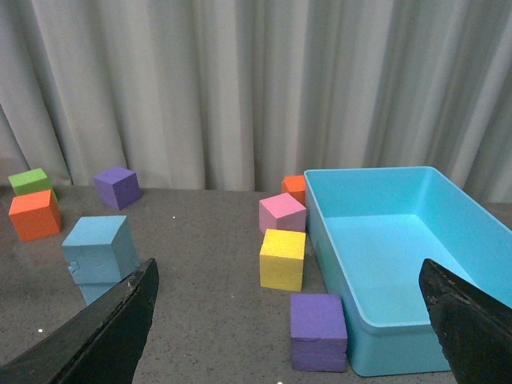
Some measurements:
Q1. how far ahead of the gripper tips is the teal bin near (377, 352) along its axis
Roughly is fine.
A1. 12 centimeters

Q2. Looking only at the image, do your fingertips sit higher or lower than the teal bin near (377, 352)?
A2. higher

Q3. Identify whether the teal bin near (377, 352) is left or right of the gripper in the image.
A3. right

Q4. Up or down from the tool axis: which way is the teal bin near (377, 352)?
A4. down

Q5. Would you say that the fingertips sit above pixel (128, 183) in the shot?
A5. no

